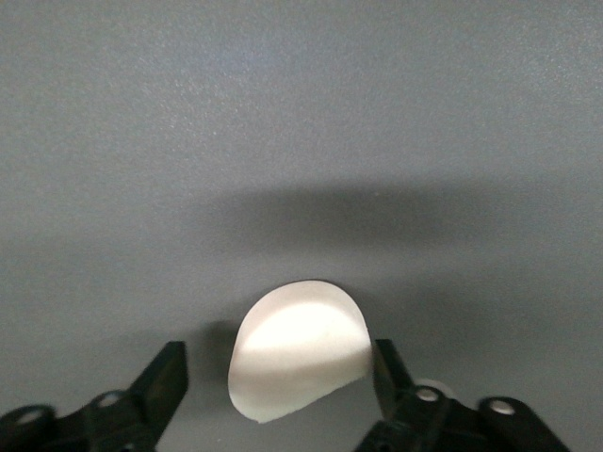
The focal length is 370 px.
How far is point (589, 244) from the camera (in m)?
0.16
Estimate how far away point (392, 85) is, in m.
0.15
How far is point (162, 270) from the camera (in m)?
0.16
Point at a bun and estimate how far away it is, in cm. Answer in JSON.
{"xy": [297, 349], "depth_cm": 13.9}
